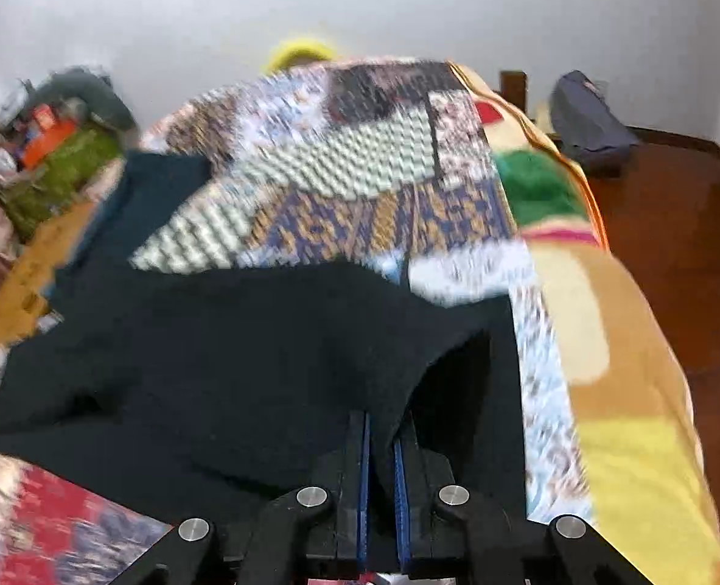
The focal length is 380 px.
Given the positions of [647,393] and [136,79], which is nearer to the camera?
[647,393]

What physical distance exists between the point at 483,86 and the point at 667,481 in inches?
26.83

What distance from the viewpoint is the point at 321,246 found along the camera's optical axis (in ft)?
1.339

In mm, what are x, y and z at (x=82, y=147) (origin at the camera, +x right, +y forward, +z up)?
(-1253, 1271, 692)

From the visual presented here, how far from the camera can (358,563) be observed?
56 mm

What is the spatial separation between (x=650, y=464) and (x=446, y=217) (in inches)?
11.51

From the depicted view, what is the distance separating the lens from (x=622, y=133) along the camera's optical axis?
1.081m

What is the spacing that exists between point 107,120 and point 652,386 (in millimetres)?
2012

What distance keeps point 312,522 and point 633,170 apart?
1737mm

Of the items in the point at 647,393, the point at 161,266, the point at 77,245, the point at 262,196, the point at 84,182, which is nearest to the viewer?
the point at 647,393

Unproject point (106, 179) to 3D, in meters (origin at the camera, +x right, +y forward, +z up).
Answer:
(-0.800, 0.961, 0.377)

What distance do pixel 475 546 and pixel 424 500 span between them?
1.7cm

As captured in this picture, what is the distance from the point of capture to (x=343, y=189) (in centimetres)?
49.2

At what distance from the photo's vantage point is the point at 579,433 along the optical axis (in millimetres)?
178

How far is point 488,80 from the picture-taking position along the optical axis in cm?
135.0

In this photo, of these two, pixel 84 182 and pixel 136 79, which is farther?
pixel 136 79

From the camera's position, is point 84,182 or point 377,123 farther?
point 84,182

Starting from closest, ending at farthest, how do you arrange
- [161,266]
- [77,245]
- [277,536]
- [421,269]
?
[277,536] → [421,269] → [161,266] → [77,245]

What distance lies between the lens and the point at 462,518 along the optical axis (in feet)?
0.202

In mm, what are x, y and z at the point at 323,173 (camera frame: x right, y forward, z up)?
(-51, 507, 167)

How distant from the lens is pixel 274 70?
1.346 metres

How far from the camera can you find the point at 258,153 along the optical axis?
0.660 meters

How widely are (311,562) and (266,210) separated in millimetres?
409
